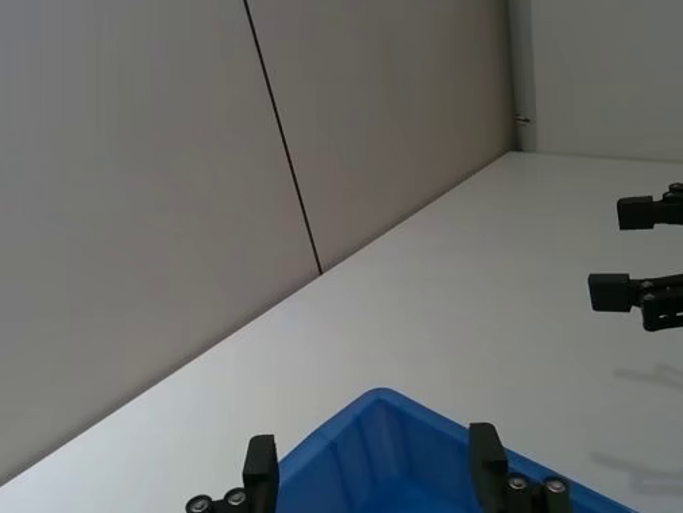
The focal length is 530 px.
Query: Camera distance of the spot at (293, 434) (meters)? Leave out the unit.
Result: 0.414
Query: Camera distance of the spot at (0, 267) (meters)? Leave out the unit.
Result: 0.402
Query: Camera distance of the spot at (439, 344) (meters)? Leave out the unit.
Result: 0.475
